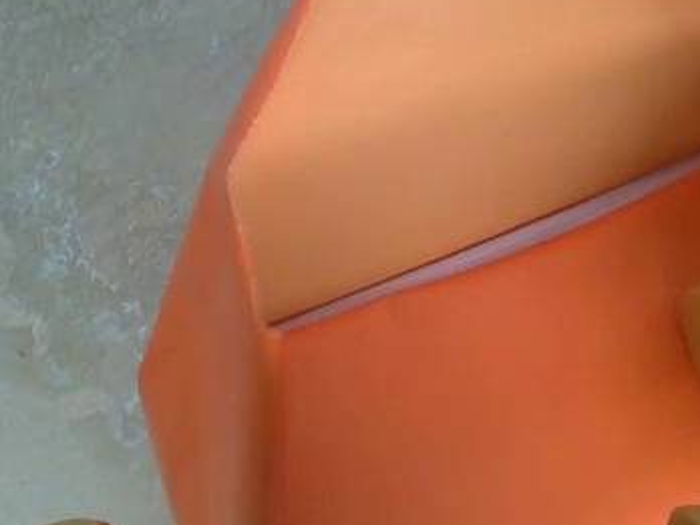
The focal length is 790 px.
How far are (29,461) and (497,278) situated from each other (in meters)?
0.189

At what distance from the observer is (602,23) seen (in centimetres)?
13.0

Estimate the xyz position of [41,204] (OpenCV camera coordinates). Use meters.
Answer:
(-0.114, -0.022, 0.292)

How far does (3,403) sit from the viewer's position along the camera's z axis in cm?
27.1

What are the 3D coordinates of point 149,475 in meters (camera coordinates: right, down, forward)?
(-0.069, 0.074, 0.273)

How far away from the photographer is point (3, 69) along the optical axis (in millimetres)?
304

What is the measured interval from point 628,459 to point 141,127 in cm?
22.9

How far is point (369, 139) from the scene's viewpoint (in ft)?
0.406

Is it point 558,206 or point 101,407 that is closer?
point 558,206

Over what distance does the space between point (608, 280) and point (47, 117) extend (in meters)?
0.229

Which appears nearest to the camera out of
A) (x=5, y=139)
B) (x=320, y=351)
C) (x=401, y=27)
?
(x=401, y=27)

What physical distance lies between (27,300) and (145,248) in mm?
45

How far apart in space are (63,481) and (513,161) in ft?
0.658

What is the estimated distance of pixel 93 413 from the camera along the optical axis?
27.5cm

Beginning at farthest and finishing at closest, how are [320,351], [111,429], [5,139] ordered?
1. [5,139]
2. [111,429]
3. [320,351]

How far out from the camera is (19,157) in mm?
296

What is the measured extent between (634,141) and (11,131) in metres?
0.235

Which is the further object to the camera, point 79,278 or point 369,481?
point 79,278

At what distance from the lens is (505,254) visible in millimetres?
156

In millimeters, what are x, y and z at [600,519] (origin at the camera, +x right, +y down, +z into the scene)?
(45, 46, 139)

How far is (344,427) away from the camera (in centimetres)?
14.0

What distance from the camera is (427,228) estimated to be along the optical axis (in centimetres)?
14.5

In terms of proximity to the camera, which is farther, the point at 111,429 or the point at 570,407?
the point at 111,429
